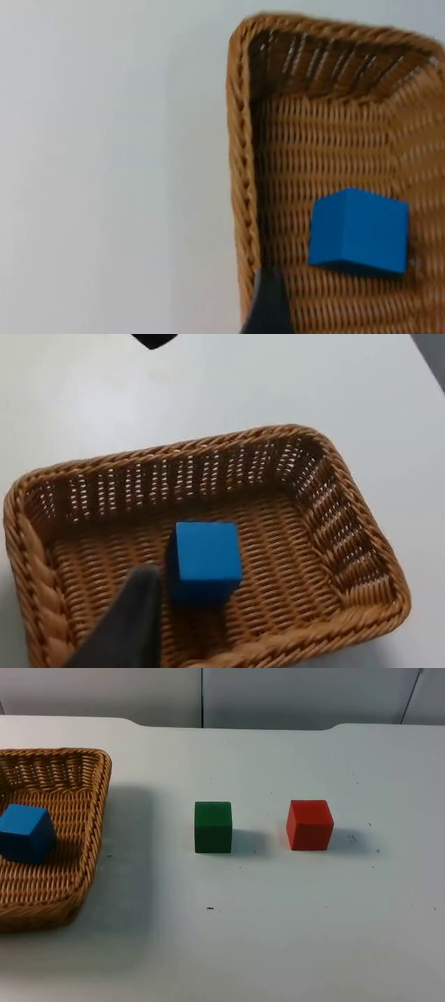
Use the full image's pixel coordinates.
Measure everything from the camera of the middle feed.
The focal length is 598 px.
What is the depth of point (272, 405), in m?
0.665
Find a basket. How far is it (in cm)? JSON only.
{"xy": [347, 531], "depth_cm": 53.9}
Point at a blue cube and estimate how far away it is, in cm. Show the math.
Location: (206, 560)
Endpoints: (204, 522), (204, 606)
Span in pixels = 606 - 522 = 84 px
Actual span ≈ 7.2 cm
Distance = focal length × actual span / span in pixels = 598 × 7.2 / 84 = 51.3 cm
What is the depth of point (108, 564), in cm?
50.6
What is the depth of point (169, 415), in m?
0.625
